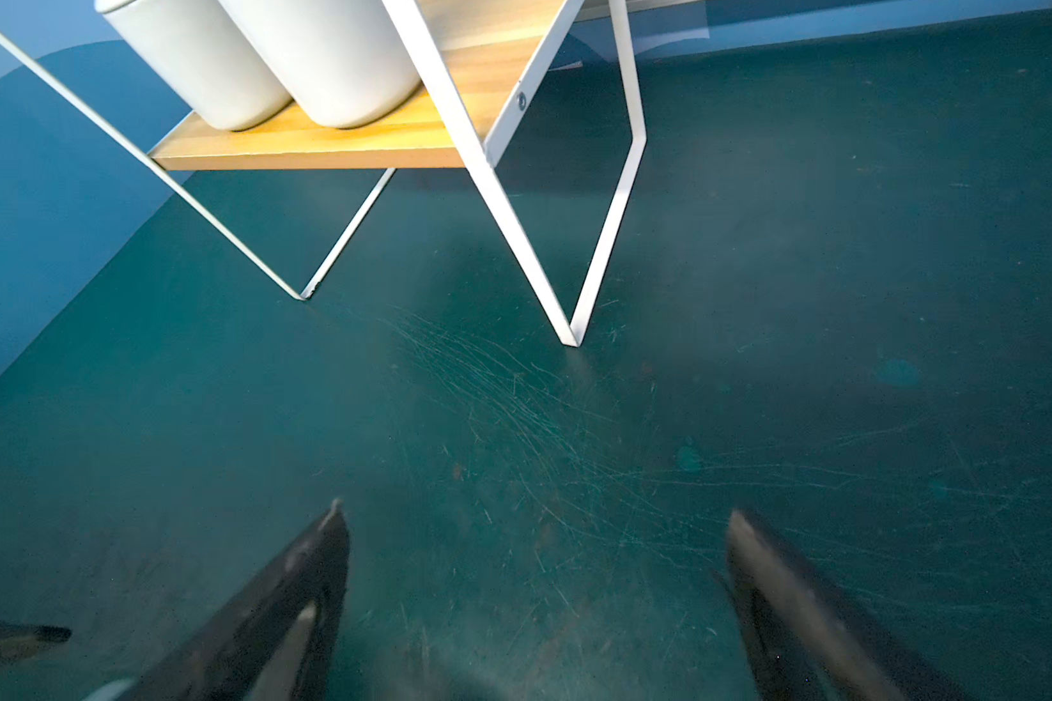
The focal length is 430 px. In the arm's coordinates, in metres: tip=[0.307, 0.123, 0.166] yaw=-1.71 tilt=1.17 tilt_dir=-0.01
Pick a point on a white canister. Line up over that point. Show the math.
White canister: at (156, 2)
Going straight down, the gripper lands at: (625, 616)
Gap right in the image ≈ -0.184 m
Gap up in the image ≈ 0.235 m
Image right, in the arm's axes = (cos(yaw), sin(yaw)) = (cos(-1.71), sin(-1.71)) = (-0.139, -0.990)
Image up, in the arm's axes = (-sin(yaw), cos(yaw)) = (0.990, -0.139)
Move = gap right * image right + gap up * image up = -0.184 * (-0.139, -0.990) + 0.235 * (0.990, -0.139) = (0.258, 0.149) m
New position = tip + move = (0.307, 0.123) + (0.258, 0.149) = (0.565, 0.272) m
Length of the move = sqrt(0.258^2 + 0.149^2) = 0.298 m
Lined up already (within 0.02 m)? 0.298 >= 0.02, so no
